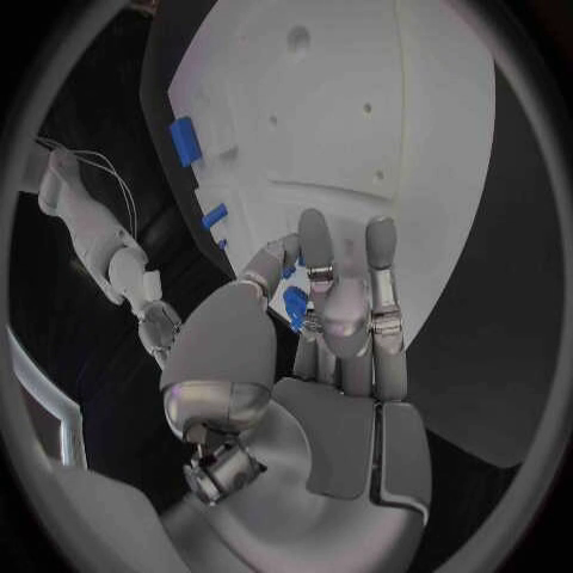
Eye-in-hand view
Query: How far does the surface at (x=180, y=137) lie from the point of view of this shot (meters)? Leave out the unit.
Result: 0.167
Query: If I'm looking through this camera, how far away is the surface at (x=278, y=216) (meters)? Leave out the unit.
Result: 0.169
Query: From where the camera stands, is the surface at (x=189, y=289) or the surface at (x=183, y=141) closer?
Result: surface at (x=183, y=141)
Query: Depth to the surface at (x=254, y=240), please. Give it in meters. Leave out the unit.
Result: 0.235
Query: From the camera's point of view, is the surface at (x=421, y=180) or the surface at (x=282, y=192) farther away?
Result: surface at (x=282, y=192)
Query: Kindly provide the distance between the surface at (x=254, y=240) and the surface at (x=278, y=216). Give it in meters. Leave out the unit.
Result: 0.077
